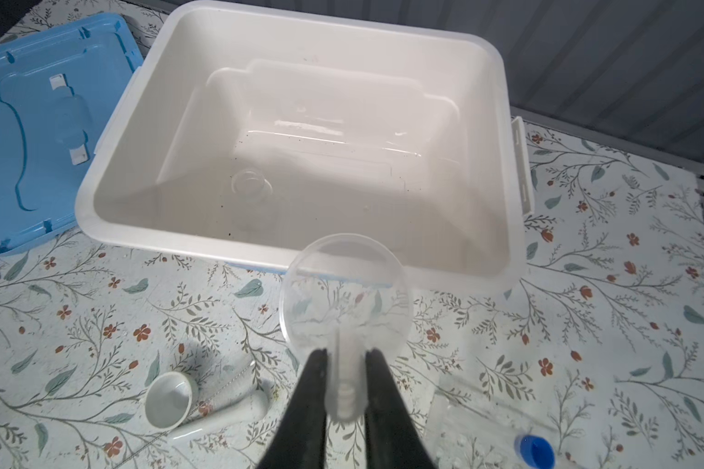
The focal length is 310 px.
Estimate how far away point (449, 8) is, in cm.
42.5
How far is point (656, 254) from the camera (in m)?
0.405
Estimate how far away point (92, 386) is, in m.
0.321
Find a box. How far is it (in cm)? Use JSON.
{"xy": [162, 241], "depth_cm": 21.1}
